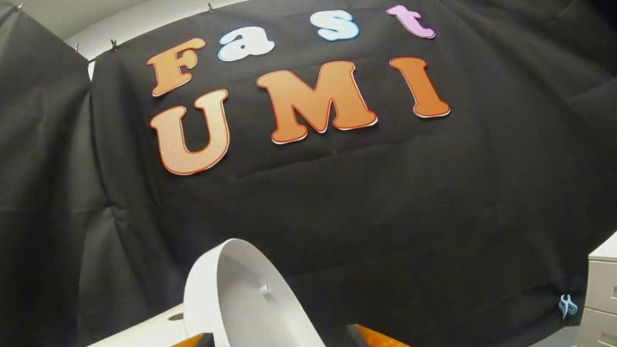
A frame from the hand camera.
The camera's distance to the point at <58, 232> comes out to 0.703 m.
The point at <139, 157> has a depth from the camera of 1.022 m.
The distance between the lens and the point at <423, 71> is 1.044 m.
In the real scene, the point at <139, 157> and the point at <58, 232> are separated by 0.488 m, point to point.
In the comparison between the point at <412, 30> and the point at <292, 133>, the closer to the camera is the point at <292, 133>.
